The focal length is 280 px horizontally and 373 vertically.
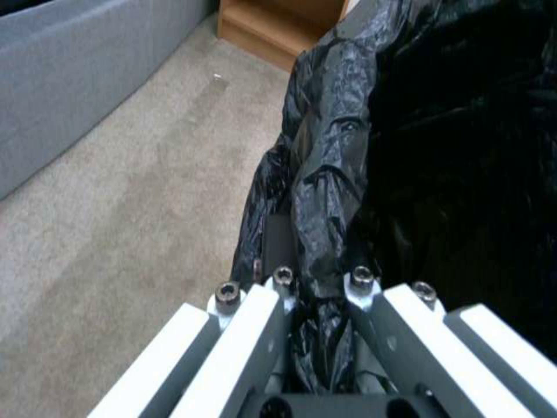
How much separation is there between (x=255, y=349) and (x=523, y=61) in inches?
7.83

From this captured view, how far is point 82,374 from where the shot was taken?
1.193 feet

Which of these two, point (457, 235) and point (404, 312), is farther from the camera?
point (457, 235)

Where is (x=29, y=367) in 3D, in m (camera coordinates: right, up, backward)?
(-0.311, -0.150, -0.352)

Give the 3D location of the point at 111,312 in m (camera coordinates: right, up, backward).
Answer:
(-0.245, -0.116, -0.415)

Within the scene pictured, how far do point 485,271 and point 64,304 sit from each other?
19.85 inches

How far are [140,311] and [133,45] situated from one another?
0.456 metres

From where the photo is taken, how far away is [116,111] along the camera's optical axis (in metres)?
0.638

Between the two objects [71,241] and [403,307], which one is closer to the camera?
[403,307]

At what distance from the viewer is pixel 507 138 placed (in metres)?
0.191

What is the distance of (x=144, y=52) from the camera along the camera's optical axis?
676 mm

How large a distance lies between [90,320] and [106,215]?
149 millimetres

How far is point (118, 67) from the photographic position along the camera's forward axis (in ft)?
1.974

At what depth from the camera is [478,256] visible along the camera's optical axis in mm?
217

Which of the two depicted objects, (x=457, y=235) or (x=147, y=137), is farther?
(x=147, y=137)

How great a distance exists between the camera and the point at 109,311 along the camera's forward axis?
0.414m

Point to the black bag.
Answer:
[331, 175]

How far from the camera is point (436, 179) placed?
216 millimetres
